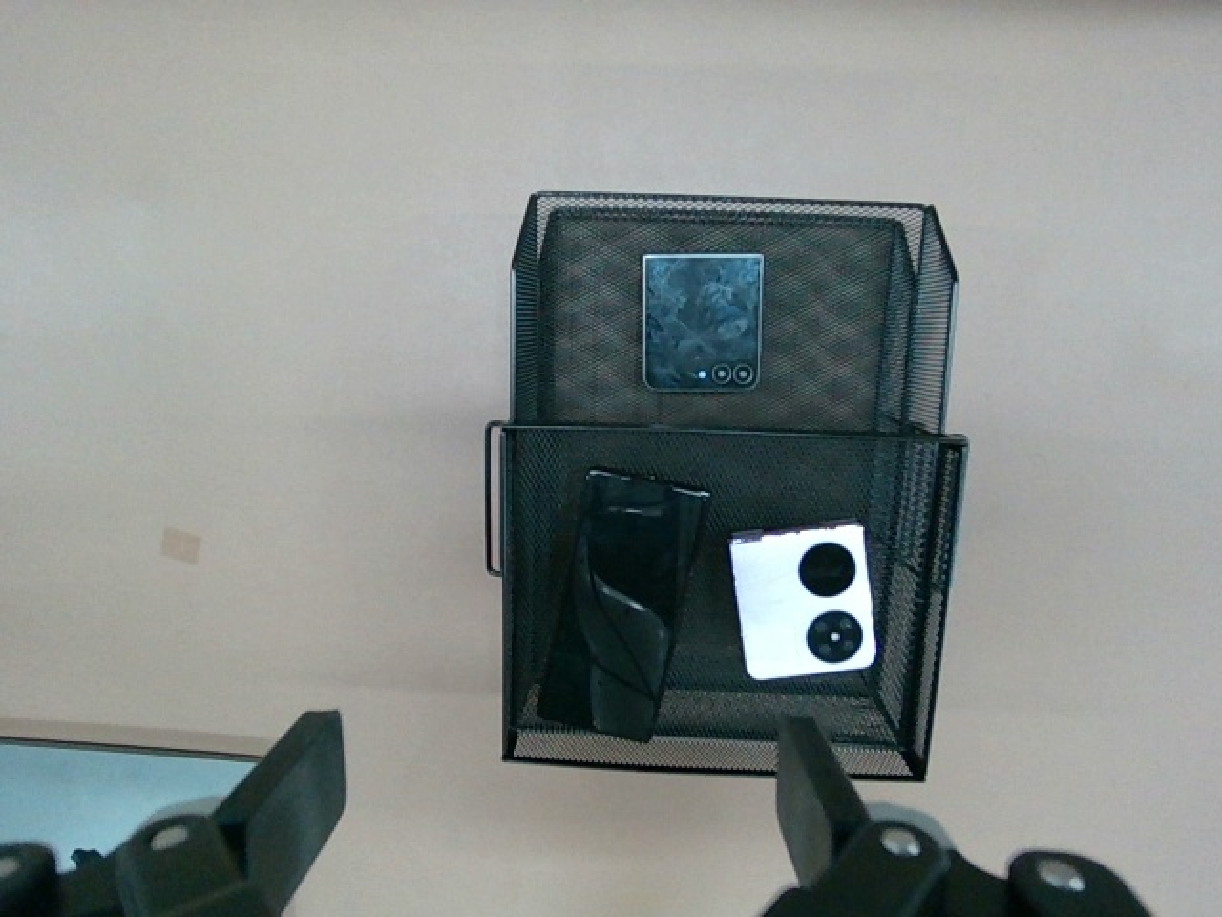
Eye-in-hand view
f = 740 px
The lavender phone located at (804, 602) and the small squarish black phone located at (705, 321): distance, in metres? Around 0.191 metres
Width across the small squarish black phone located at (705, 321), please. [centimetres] Around 7.8 centimetres
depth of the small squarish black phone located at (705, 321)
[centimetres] Around 48.6 centimetres
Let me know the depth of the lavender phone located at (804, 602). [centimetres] Around 41.6 centimetres
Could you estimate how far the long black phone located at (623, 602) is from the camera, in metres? Around 0.425 metres
